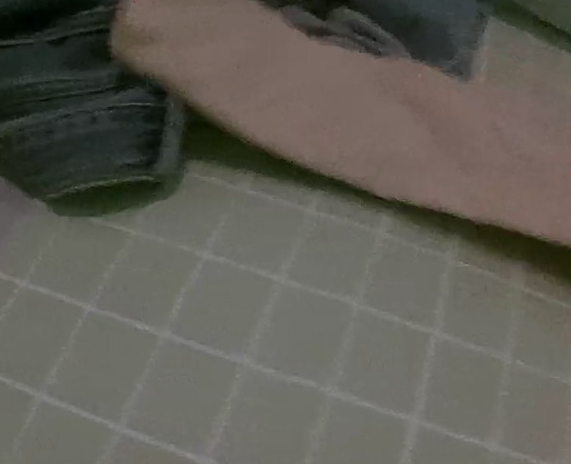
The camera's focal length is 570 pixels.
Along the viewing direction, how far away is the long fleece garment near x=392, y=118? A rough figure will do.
35cm

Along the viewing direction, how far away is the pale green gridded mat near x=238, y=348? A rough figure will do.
25cm

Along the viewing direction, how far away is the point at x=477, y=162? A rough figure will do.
35cm

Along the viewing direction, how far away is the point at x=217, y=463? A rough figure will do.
21cm

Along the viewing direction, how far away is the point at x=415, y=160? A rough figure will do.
34cm

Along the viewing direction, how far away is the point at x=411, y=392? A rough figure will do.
24cm

